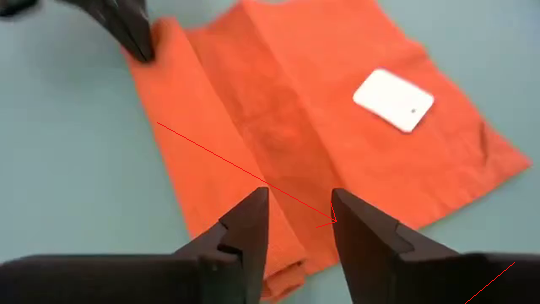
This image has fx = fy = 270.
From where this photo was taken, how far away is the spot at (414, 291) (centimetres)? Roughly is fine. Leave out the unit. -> 5
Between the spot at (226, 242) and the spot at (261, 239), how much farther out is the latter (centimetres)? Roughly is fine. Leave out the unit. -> 2
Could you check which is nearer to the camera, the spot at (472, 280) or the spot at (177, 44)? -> spot at (472, 280)
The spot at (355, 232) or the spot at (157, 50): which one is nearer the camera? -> spot at (355, 232)
